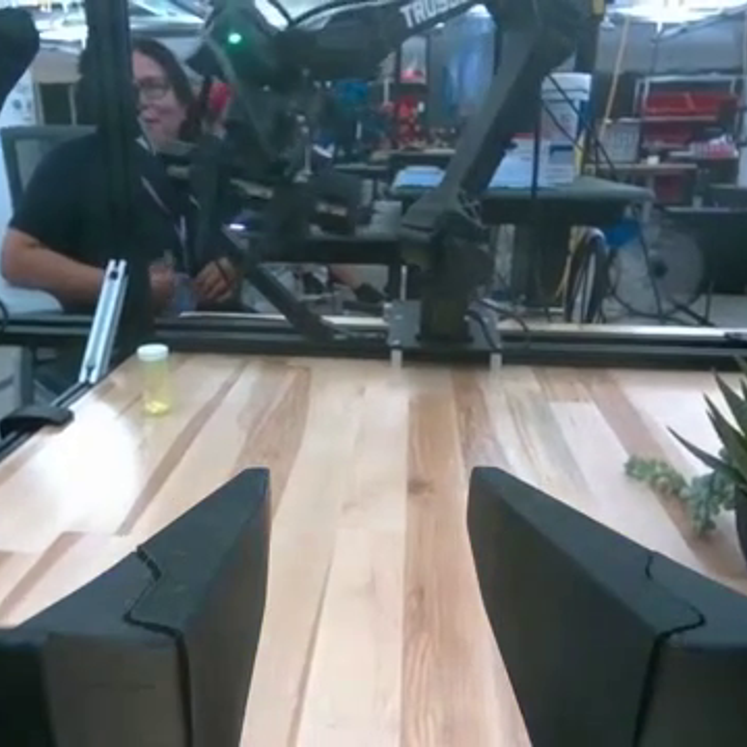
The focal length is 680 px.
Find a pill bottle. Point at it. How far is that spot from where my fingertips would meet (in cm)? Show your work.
Where the fingertips would meet: at (372, 493), depth ~ 10.9 cm
Pill bottle: at (154, 360), depth ~ 62.8 cm
Forward = object depth - fingertip depth = 62.8 - 10.9 = 51.9 cm
Right of the fingertips ~ -15.2 cm
Down from the fingertips ~ -3.6 cm
Straight-line distance = sqrt(forward**2 + right**2 + down**2) = sqrt(51.9**2 + (-15.2)**2 + (-3.6)**2) = 54.2 cm
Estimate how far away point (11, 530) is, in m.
0.448
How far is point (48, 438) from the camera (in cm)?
58.2
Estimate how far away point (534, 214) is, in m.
1.294
